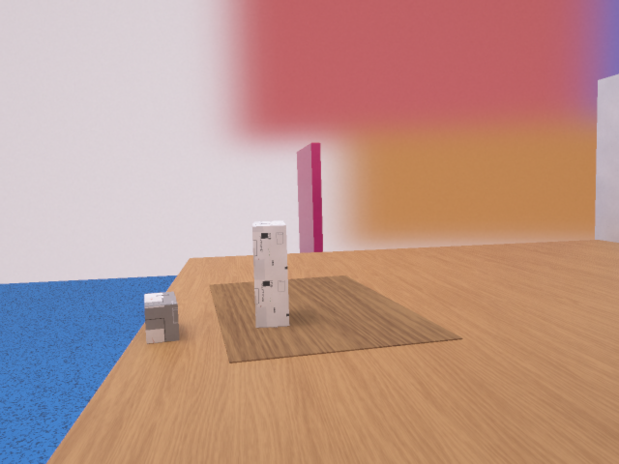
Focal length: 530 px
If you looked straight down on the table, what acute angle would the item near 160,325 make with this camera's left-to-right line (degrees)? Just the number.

73

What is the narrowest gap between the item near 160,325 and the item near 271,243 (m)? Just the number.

0.090

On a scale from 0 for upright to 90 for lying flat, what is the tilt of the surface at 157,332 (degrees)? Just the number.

0

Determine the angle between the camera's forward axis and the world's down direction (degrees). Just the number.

85

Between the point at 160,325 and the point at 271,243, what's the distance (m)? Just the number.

0.156

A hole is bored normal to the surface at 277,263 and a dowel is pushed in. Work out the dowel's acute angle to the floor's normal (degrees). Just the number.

90

